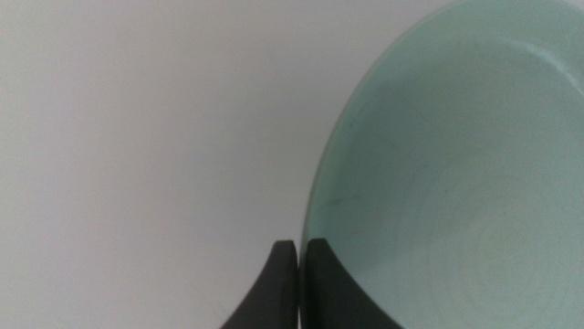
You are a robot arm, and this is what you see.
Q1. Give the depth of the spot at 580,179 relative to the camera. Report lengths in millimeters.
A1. Around 167 mm.

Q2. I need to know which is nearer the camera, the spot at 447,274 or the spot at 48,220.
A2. The spot at 447,274.

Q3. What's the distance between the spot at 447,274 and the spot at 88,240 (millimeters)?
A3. Around 238 mm.

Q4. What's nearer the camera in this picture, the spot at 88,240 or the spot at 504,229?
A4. The spot at 504,229.

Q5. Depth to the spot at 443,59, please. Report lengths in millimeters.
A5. Around 152 mm.

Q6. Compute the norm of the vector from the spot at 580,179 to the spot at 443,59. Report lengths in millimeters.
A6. Around 77 mm.

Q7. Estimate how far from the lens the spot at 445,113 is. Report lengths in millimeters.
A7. Around 152 mm.

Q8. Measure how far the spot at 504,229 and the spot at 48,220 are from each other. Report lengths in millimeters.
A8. Around 279 mm.

